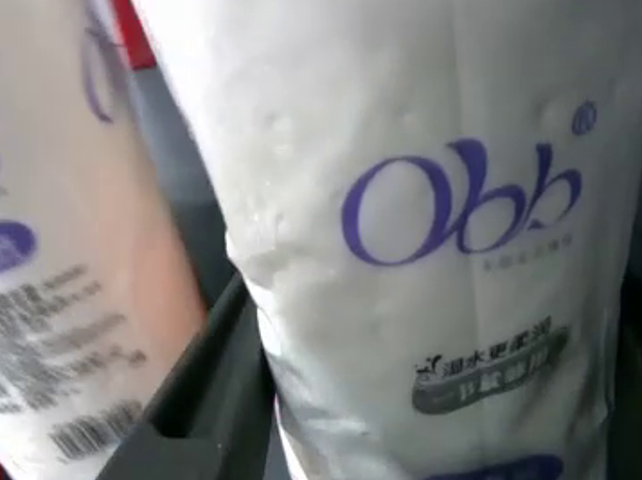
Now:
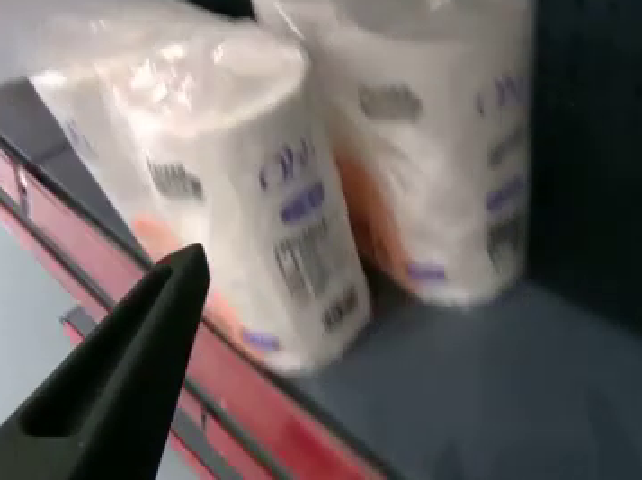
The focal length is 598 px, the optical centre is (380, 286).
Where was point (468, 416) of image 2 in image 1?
out of view
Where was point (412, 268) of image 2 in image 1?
hidden
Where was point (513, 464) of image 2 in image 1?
out of view
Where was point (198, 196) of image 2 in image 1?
out of view
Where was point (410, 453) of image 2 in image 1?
out of view
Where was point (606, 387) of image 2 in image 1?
out of view
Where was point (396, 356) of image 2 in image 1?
out of view
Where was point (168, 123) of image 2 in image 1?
out of view
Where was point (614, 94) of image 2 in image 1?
out of view
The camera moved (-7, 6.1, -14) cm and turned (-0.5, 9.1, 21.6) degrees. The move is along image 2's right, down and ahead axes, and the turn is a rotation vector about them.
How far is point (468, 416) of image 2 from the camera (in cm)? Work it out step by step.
Same point in image 1: out of view, so can't triangulate
Depth ≈ 28.2 cm
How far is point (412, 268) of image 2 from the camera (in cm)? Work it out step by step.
Same point in image 1: hidden, so can't triangulate
Depth ≈ 31.7 cm
